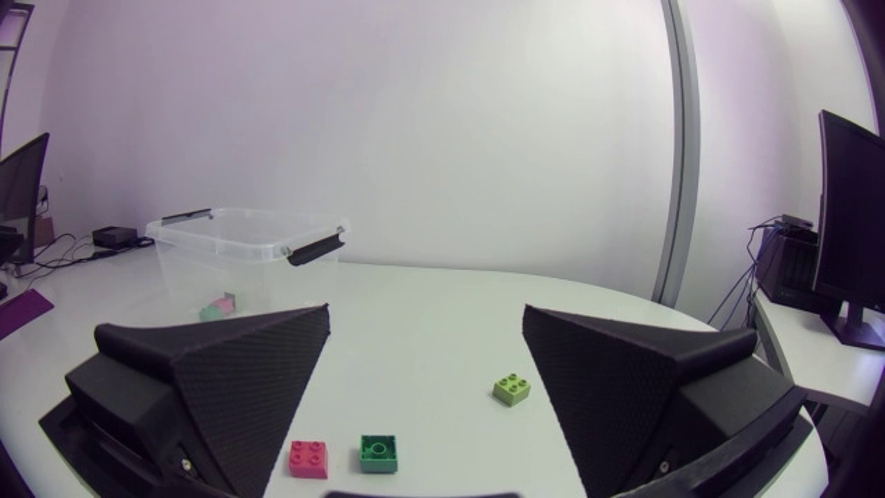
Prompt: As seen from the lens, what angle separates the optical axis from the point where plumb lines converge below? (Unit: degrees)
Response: 75 degrees

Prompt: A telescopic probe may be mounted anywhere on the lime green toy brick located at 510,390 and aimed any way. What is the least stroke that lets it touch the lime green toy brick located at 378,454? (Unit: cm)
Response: 13.7 centimeters

